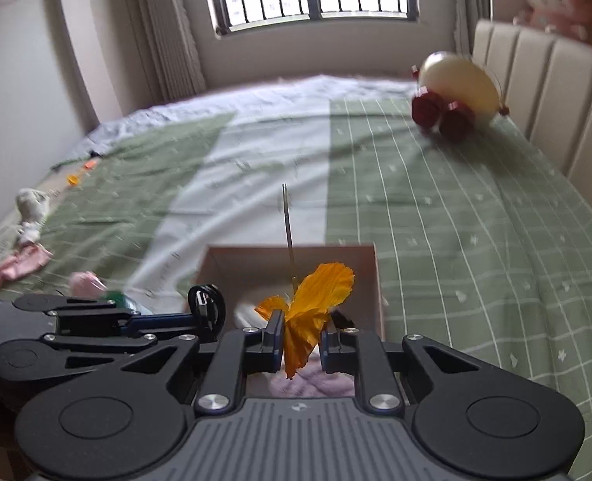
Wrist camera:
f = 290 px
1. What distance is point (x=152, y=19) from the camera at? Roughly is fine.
Point (x=152, y=19) sits 145 centimeters from the camera.
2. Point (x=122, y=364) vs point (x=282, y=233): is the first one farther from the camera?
No.
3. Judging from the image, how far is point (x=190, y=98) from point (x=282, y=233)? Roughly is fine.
Going straight from point (x=190, y=98) to point (x=282, y=233) covers 179 centimeters.
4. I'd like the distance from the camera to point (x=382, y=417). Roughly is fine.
Relative to the camera, point (x=382, y=417) sits at a depth of 5 centimeters.
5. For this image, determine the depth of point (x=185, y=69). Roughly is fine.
Measured from the camera, point (x=185, y=69) is 174 centimeters away.
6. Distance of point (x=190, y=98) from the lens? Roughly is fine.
The camera is separated from point (x=190, y=98) by 175 centimeters.
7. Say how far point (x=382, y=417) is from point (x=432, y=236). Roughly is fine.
Going straight from point (x=382, y=417) to point (x=432, y=236) covers 38 centimeters.
